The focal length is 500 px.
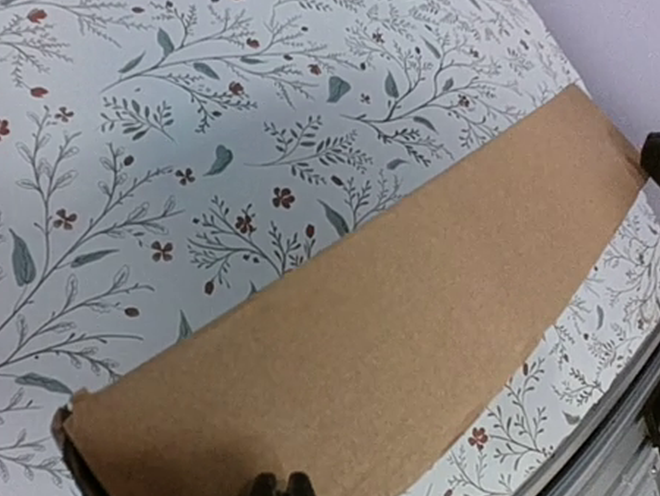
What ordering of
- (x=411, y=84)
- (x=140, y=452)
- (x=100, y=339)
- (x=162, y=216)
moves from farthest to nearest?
(x=411, y=84) > (x=162, y=216) > (x=100, y=339) > (x=140, y=452)

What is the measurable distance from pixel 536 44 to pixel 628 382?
44.7cm

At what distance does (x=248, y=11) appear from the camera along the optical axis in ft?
1.287

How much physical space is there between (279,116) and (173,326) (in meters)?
0.177

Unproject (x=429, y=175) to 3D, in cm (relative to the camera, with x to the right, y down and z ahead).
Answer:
(8.4, -6.1, 41.5)

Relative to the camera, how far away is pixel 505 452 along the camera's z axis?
1.160 ft

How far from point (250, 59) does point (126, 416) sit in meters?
0.333

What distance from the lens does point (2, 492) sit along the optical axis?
7.89 inches

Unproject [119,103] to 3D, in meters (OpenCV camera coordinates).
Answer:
(-0.142, -0.099, 0.309)

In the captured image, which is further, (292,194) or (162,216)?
(292,194)

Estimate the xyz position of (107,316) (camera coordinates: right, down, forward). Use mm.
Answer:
(-125, 39, 261)

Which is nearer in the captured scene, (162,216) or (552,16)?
(162,216)

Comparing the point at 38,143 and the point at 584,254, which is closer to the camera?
the point at 584,254

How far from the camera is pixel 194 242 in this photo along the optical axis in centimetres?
30.1

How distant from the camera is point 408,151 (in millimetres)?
413

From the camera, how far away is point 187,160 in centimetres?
31.7

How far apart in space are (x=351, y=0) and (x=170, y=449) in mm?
468

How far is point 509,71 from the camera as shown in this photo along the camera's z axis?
548mm

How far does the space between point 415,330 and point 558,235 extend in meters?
0.071

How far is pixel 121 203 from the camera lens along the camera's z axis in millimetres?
287

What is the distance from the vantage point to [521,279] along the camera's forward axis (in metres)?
0.147

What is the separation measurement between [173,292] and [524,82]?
480 mm

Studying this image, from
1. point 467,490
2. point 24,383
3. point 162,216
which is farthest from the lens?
point 467,490
